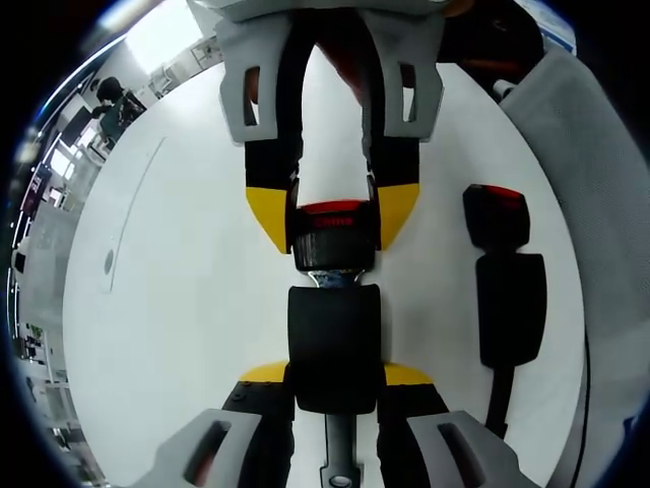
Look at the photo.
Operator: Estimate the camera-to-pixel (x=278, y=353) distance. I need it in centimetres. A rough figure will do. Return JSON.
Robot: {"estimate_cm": 14}
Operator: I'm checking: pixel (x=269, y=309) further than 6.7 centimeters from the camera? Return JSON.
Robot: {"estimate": true}
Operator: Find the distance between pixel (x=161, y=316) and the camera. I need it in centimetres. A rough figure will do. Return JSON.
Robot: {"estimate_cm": 15}
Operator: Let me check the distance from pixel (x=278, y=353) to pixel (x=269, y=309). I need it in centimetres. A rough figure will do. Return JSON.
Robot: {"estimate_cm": 3}
